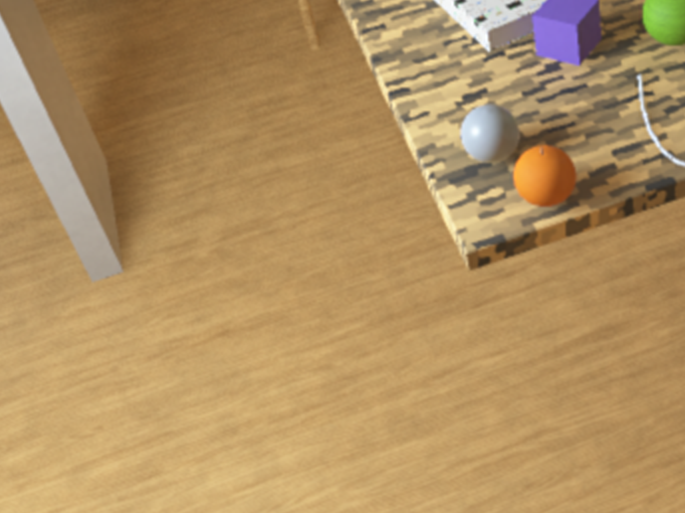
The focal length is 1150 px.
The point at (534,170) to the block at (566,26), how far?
0.9 ft
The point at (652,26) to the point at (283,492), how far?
3.8 ft
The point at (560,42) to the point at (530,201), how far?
0.9 ft
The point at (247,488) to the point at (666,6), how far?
4.1 ft
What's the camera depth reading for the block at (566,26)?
4.5 ft
